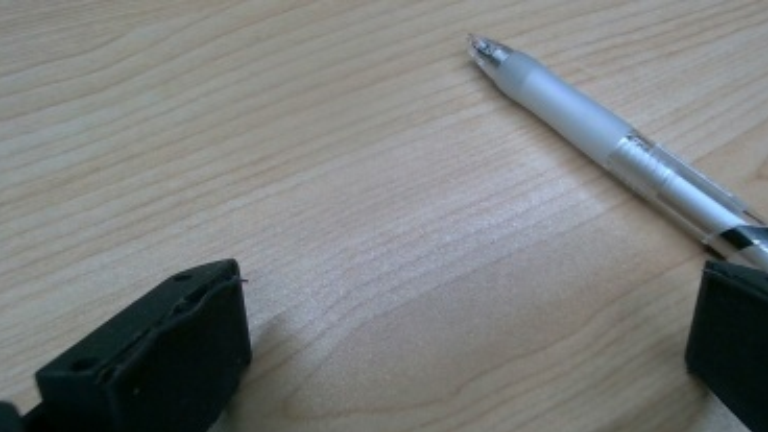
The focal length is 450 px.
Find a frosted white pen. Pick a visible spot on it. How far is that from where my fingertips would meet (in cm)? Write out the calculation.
Where the fingertips would meet: at (460, 280), depth ≈ 11.4 cm
Frosted white pen: at (708, 211), depth ≈ 10.4 cm
Forward = object depth - fingertip depth = 10.4 - 11.4 = -1.0 cm
Right of the fingertips ≈ 5.7 cm
Down from the fingertips ≈ -1.7 cm
Straight-line distance = sqrt(forward^2 + right^2 + down^2) = sqrt((-1.0)^2 + 5.7^2 + (-1.7)^2) = 6.0 cm
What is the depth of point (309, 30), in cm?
14.2
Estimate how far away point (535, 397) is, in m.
0.094
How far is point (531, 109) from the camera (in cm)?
12.5
